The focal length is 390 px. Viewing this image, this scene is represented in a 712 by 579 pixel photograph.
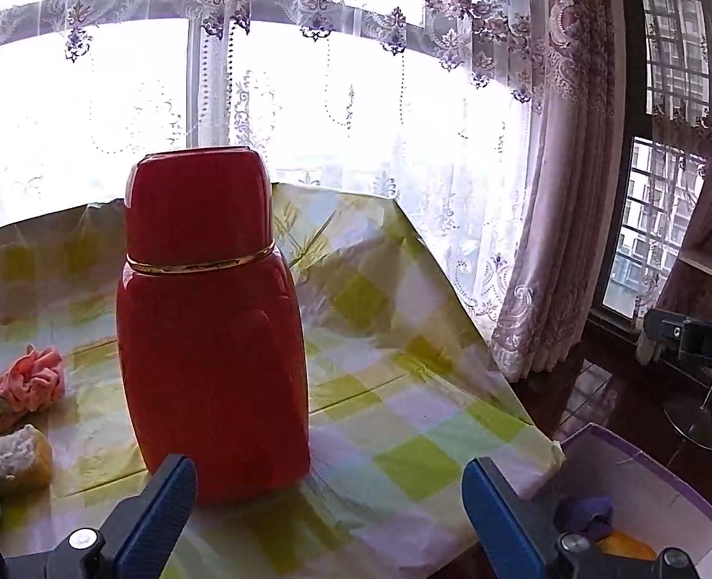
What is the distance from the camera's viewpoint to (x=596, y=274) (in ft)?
4.699

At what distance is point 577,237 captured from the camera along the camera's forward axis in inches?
46.34

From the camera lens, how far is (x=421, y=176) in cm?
99.3

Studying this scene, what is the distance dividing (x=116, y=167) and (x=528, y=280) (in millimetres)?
1170

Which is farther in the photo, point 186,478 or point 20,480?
point 20,480

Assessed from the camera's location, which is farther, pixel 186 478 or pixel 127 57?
pixel 127 57

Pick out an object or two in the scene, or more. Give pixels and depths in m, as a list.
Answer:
- pink scrunchie (28, 385): 0.274 m
- yellow checked plastic cover (386, 417): 0.341 m
- yellow sponge (22, 459): 0.200 m
- red thermos (210, 327): 0.193 m

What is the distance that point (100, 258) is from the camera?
0.524 metres

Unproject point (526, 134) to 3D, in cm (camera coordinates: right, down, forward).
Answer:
(56.8, -53.3, 116.2)

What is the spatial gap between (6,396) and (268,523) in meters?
0.287

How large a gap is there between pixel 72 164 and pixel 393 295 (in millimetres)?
606

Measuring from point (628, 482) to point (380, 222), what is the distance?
438 mm

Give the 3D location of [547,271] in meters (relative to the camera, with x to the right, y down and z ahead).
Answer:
(0.612, -0.075, 1.162)

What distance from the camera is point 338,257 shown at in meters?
0.495

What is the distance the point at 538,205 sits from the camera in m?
1.134

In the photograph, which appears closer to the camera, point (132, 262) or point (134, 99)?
point (132, 262)

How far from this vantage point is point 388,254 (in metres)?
0.457

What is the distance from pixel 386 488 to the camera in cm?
26.4
